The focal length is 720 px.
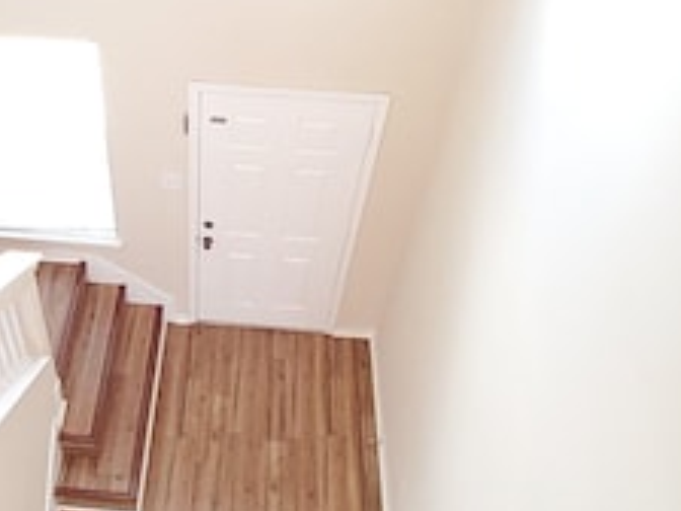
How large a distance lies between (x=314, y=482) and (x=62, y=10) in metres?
2.70

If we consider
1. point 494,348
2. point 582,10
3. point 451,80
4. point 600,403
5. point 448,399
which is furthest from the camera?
point 451,80

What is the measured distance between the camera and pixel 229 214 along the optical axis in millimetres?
4089

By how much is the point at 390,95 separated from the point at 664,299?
7.60ft

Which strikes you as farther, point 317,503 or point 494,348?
point 317,503

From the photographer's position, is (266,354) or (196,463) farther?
(266,354)

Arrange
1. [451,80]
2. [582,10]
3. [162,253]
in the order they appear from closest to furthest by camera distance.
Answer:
[582,10] → [451,80] → [162,253]

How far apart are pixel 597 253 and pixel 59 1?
8.36 ft

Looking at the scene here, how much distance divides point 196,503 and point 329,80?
7.29ft

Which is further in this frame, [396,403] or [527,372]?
[396,403]

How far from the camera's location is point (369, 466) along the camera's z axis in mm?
4069

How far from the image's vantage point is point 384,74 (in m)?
3.49

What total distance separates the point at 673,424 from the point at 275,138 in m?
2.69

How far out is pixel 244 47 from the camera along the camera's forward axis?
3320mm

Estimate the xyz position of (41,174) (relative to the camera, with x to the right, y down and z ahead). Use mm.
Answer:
(-1853, -494, 4141)

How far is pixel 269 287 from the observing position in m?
4.50

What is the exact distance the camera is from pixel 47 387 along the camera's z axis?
2.81 metres

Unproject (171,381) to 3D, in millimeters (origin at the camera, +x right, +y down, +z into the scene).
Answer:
(-1056, 763, 4262)

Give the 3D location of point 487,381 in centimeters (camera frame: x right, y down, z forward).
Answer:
(42, 40, 243)

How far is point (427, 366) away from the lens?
11.0 ft

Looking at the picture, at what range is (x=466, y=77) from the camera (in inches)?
129

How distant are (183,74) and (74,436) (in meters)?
1.90

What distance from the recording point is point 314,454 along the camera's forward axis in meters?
4.05
